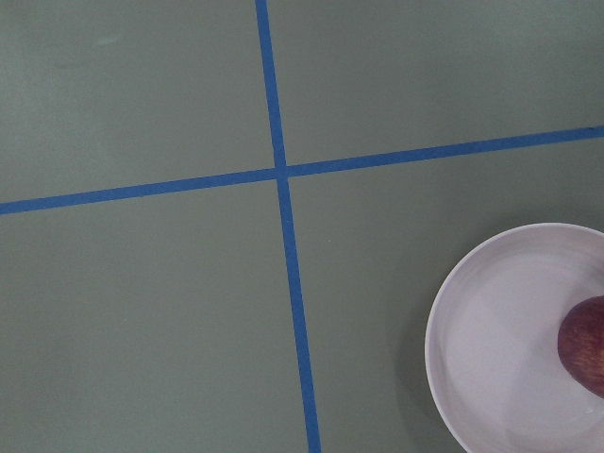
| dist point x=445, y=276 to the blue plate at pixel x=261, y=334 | not in view |
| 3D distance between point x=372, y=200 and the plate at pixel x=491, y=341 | 15.0cm |
